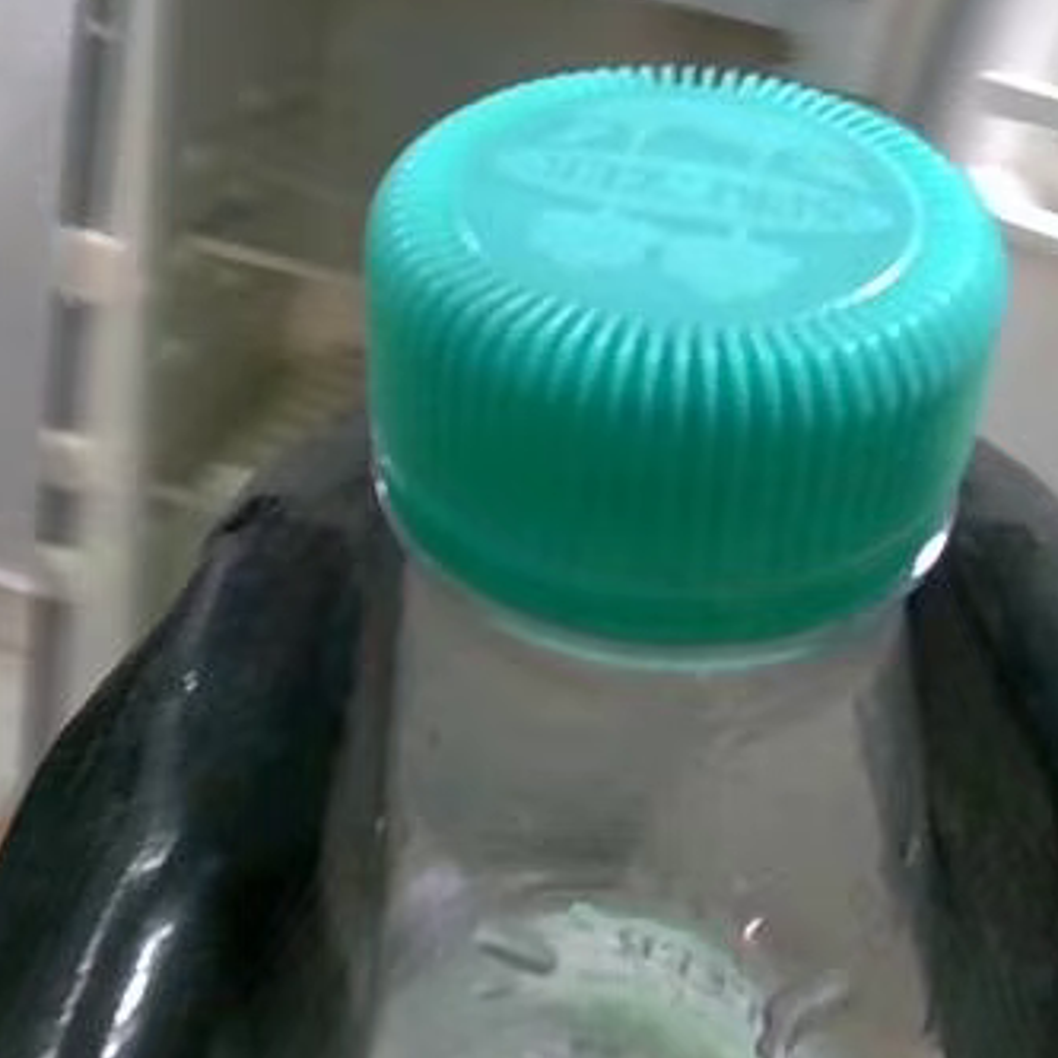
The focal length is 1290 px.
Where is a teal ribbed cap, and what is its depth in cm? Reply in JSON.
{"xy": [687, 306], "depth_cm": 6.0}
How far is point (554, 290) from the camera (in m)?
0.062
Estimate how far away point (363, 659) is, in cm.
6.6
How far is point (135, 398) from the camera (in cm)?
79.4
